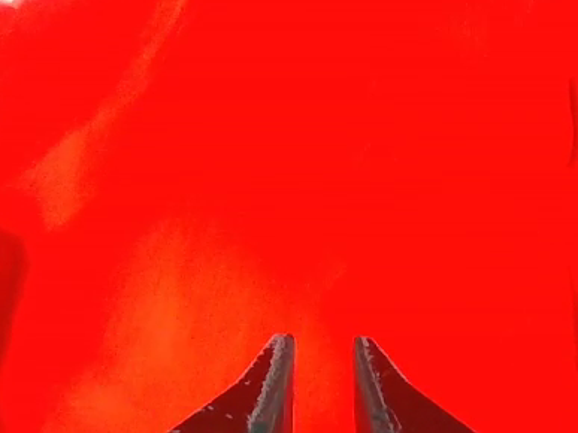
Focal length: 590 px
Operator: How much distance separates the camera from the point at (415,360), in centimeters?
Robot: 17.4 cm
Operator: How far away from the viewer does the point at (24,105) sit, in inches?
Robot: 6.4 in
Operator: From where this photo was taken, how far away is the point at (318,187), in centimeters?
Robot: 16.8 cm
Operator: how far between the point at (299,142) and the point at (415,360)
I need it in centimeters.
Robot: 7.4 cm
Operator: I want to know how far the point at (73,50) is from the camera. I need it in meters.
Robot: 0.164 m
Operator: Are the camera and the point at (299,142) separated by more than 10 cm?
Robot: Yep
